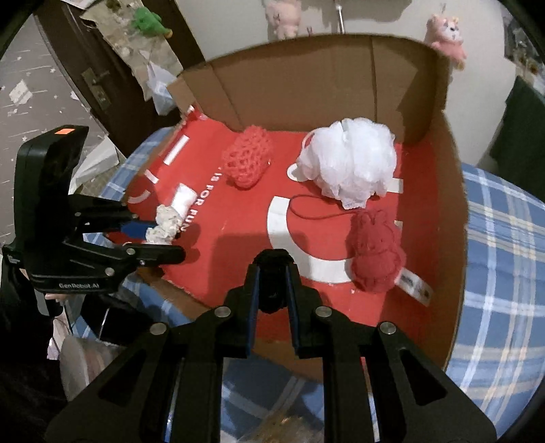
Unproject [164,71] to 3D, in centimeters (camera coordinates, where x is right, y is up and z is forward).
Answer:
(-54.9, 75.0, 78.1)

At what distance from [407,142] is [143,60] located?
1.220m

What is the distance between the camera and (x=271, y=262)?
0.412ft

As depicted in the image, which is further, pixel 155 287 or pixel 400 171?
pixel 400 171

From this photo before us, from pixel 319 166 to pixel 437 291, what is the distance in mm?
138

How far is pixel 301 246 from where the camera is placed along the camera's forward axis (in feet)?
0.626

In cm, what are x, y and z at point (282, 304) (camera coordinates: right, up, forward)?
(0.7, -5.1, 11.6)

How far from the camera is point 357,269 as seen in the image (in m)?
0.146

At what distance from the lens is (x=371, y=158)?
0.157 metres

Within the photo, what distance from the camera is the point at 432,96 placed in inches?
5.72

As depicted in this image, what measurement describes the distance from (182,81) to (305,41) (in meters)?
0.208

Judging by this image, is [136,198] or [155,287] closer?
[155,287]

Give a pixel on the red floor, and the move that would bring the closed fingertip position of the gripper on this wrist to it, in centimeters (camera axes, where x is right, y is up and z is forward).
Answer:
(238,225), offset (-3.6, 2.8, 9.6)

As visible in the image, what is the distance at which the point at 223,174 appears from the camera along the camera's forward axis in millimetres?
284

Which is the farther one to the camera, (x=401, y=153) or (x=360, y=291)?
(x=401, y=153)

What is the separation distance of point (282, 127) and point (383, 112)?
149mm

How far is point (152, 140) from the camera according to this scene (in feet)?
1.606

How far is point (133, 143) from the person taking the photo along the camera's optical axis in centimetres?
90.3
